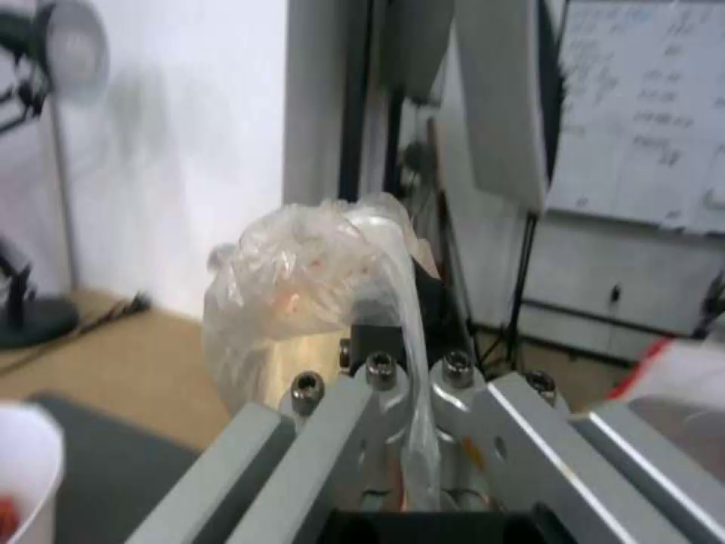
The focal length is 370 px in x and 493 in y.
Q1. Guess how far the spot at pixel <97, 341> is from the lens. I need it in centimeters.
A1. roughly 71.4cm

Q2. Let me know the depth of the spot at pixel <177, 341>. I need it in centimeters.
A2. roughly 74.7cm

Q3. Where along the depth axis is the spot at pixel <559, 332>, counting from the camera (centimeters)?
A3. roughly 276.0cm

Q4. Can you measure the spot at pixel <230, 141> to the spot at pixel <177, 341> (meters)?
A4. roughly 0.318m

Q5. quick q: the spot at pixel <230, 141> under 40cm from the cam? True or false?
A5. false

